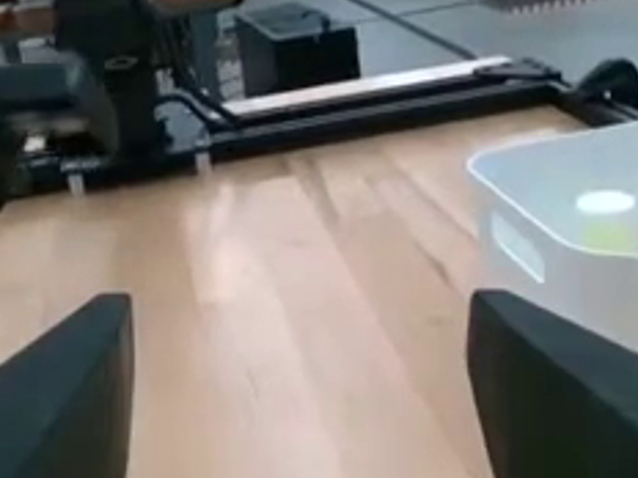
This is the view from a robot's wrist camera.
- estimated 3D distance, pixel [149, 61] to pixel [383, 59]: 101.3 inches
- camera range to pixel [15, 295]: 20.6 inches
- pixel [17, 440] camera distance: 2.7 inches
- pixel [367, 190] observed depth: 24.2 inches
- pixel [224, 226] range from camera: 23.0 inches
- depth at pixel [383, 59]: 125.2 inches
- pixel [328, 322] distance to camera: 18.1 inches
